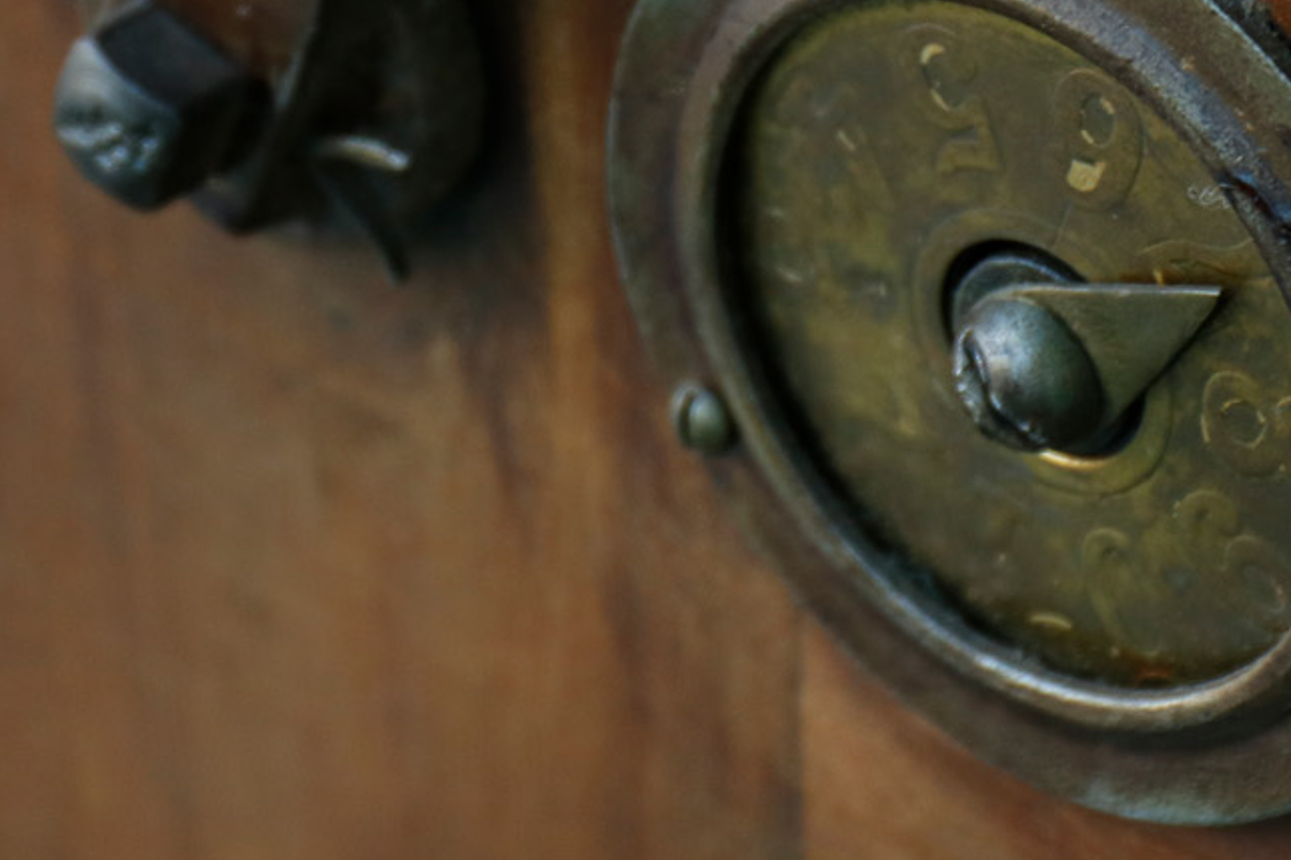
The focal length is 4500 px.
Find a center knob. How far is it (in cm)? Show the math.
Pixel: (1061, 347)
Edges: (951, 357), (1203, 321)
Span in pixels = √((1203 - 951)² + (357 - 321)²) = 255 px
Actual span ≈ 2.2 cm
Depth = focal length · actual span / span in pixels = 4500 · 2.2 / 255 = 38.8 cm
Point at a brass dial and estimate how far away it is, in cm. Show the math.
Pixel: (877, 341)
Edges: (810, 23), (1245, 660)
Span in pixels = √((1245 - 810)² + (660 - 23)²) = 771 px
Actual span ≈ 6.9 cm
Depth = focal length · actual span / span in pixels = 4500 · 6.9 / 771 = 40.3 cm
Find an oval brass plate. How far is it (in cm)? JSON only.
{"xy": [1099, 167], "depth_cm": 39.0}
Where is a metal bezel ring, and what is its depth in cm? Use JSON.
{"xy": [1203, 95], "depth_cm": 38.0}
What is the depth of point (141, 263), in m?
0.495
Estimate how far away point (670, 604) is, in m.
0.462
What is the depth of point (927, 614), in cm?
42.2
